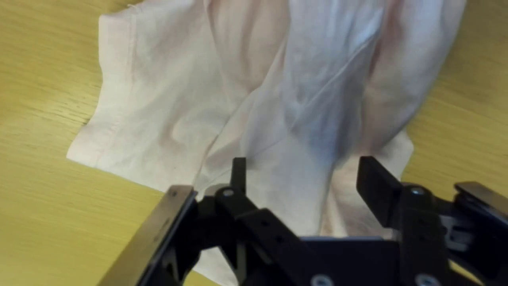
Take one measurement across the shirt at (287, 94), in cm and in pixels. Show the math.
True size ≈ 19.1 cm
Opposite edges: (98, 49), (406, 123)
Size in the image = sqrt((406 - 98)^2 + (123 - 49)^2) = 317 px
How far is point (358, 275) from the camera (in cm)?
8.1
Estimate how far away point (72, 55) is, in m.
0.188
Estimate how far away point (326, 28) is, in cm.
14.2
